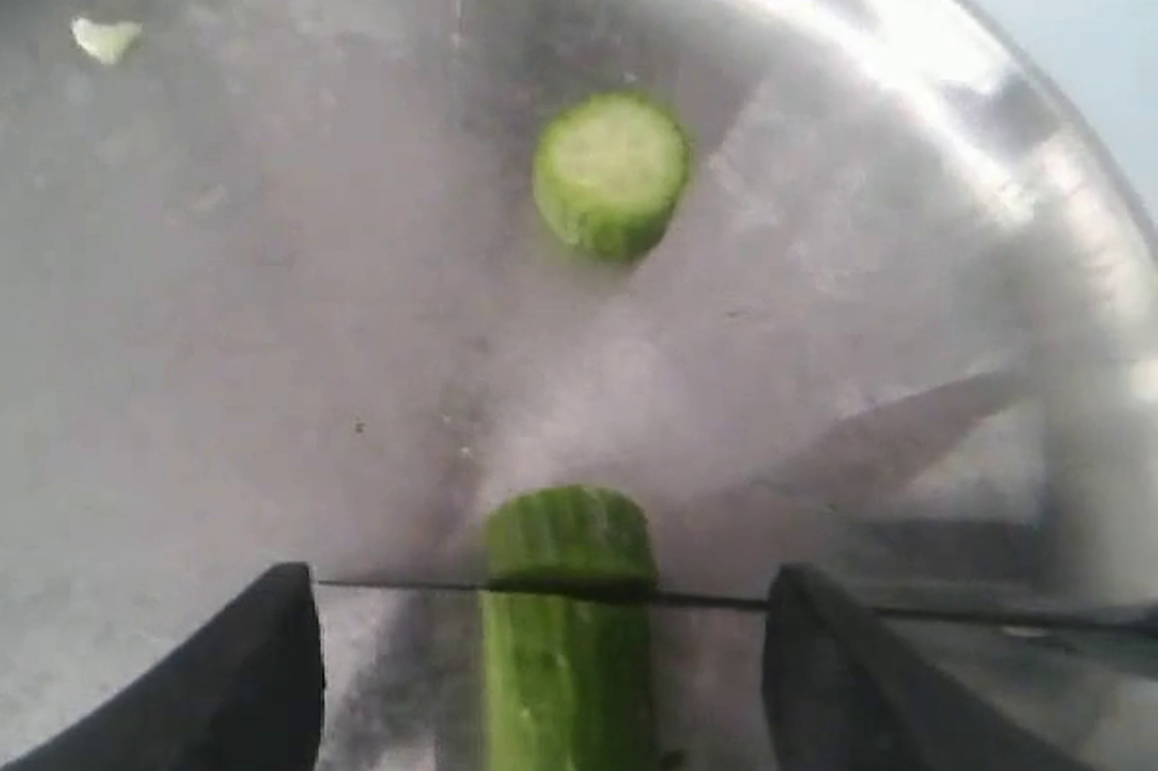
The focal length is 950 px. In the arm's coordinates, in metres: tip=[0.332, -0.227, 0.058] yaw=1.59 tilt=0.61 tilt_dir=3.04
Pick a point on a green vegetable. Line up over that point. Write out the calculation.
Green vegetable: at (574, 711)
Where the gripper would land: (538, 632)
Error right in the picture ≈ 0.005 m
Error up in the picture ≈ -0.010 m
Picture right, in the arm's axes = (cos(yaw), sin(yaw)) = (cos(1.59), sin(1.59)) = (-0.019, 1.000)
Picture up, in the arm's axes = (-sin(yaw), cos(yaw)) = (-1.000, -0.019)
Move = error right · picture right + error up · picture up = 0.005 · (-0.019, 1.000) + (-0.010) · (-1.000, -0.019) = (0.010, 0.005) m
Target = tip + move = (0.332, -0.227) + (0.010, 0.005) = (0.342, -0.222) m
Distance to move = √(0.010² + 0.005²) = 0.011 m
Lined up to begin with (within 0.02 m)? 0.011 < 0.02, so yes
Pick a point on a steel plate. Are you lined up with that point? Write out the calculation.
Steel plate: at (204, 344)
Where the gripper would land: (538, 632)
Error right in the picture ≈ -0.054 m
Error up in the picture ≈ 0.047 m
Picture right, in the arm's axes = (cos(yaw), sin(yaw)) = (cos(1.59), sin(1.59)) = (-0.019, 1.000)
Picture up, in the arm's axes = (-sin(yaw), cos(yaw)) = (-1.000, -0.019)
Move = error right · picture right + error up · picture up = -0.054 · (-0.019, 1.000) + 0.047 · (-1.000, -0.019) = (-0.046, -0.055) m
Target = tip + move = (0.332, -0.227) + (-0.046, -0.055) = (0.286, -0.282) m
Distance to move = √((-0.046)² + (-0.055)²) = 0.072 m
Lined up (within 0.02 m)? 0.072 ≥ 0.02, so no
